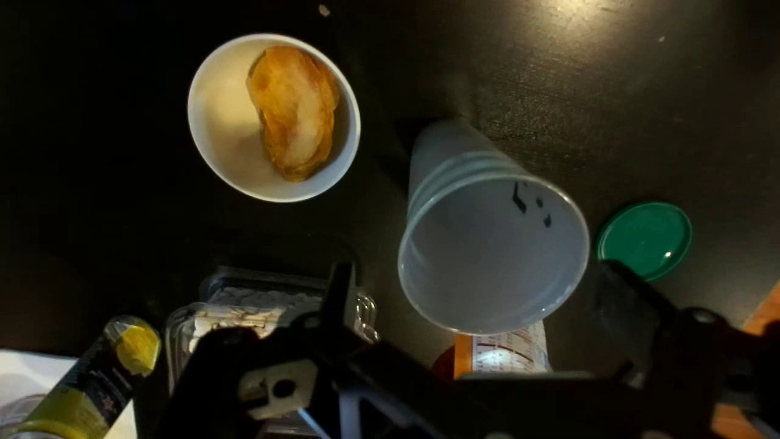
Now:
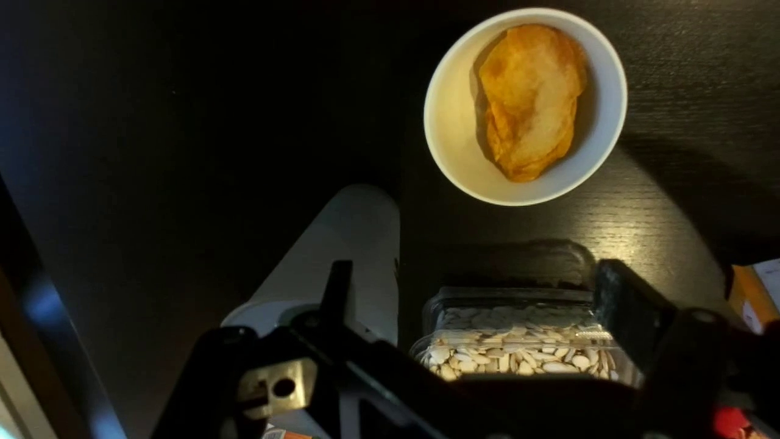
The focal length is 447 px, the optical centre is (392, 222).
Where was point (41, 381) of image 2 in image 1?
out of view
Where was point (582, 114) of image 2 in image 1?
[336, 128]
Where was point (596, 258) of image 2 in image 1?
[359, 256]
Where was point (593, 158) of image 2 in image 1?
[337, 166]
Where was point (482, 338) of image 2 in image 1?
[245, 315]
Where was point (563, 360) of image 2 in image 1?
hidden
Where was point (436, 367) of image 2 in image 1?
[199, 339]
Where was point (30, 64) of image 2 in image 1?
out of view
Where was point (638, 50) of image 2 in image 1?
[393, 86]
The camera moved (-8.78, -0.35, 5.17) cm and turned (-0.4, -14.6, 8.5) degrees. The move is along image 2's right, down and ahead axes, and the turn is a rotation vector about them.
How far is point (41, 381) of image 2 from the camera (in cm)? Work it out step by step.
In image 1: out of view, so can't triangulate
Depth by eye ≈ 100.5 cm
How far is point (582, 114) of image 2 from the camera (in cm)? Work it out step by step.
In image 1: (336, 128)
Lens distortion: small
Corrected for the turn = (336, 128) rotated by (0.4, 14.6, -8.5) degrees = (437, 126)
Disparity in x = 437 - 582 = -145 px
Pixels from centre = 437 - 392 = 45 px
Depth = (focal length · move right - pixels from centre · move ahead) / disparity = (447 · (-8.78) - 45 · 5.17) / (-145) = (-3924.66 - 232.65) / (-145) = -4157.31 / (-145) = 28.7 cm
